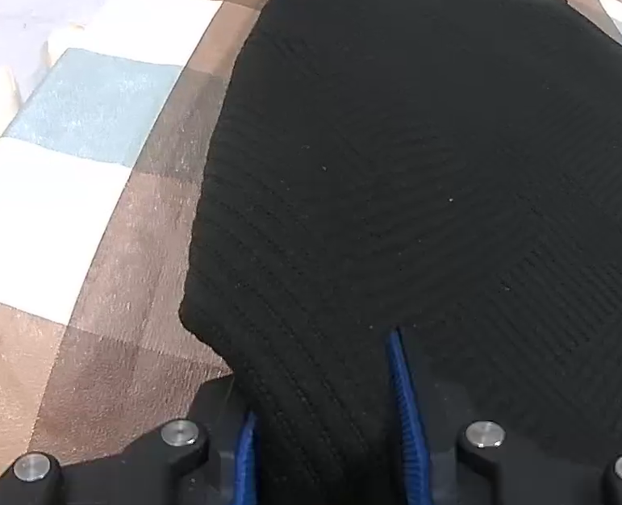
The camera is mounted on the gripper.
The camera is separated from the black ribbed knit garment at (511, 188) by 18.8 cm.
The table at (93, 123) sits 21.5 cm from the camera.
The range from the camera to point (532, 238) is 17.6 cm.
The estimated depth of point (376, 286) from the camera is 14.5 cm.
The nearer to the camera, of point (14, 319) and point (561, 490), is point (561, 490).
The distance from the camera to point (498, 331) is 15.2 cm.
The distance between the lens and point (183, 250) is 18.9 cm.
